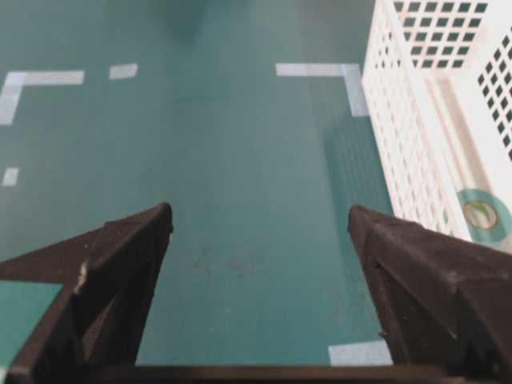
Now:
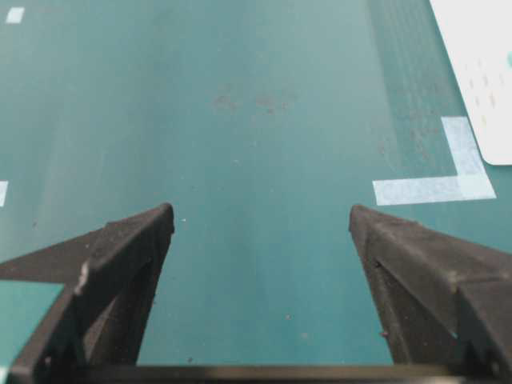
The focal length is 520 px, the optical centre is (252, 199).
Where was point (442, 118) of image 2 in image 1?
hidden
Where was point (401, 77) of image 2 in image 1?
hidden
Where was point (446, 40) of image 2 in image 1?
[393, 198]
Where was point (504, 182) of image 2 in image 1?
hidden
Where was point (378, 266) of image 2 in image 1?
on the gripper
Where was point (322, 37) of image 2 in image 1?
[286, 195]
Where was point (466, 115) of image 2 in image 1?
hidden
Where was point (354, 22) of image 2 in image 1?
[314, 178]
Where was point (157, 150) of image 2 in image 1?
hidden
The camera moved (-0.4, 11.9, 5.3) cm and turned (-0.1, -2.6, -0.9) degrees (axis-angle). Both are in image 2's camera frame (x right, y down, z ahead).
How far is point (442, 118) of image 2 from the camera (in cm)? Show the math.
Same point in image 1: hidden, so can't triangulate
Estimated depth ≈ 35.0 cm
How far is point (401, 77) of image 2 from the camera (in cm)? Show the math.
Same point in image 1: hidden, so can't triangulate
Estimated depth ≈ 37.0 cm
